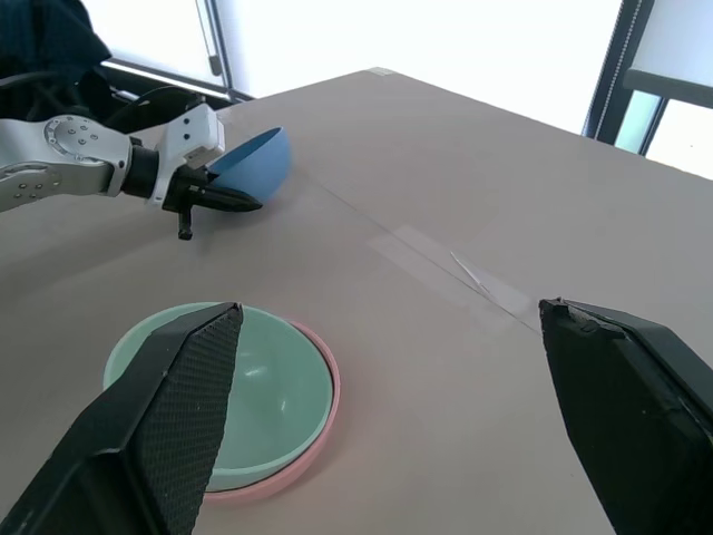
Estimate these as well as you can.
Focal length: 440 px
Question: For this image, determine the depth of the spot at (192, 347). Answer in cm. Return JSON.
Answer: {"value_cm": 7.5}

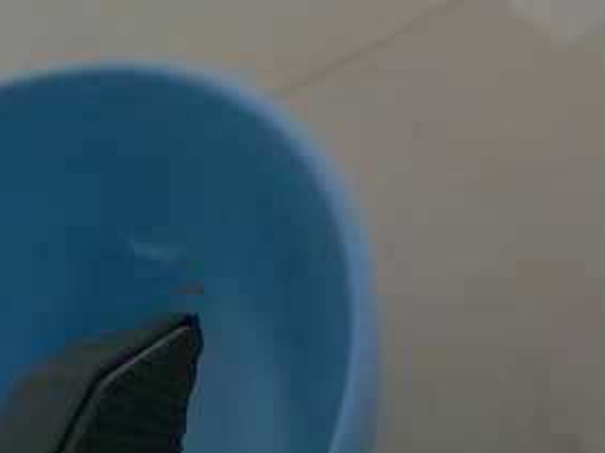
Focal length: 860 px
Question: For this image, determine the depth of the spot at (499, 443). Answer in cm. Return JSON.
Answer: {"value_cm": 16.3}

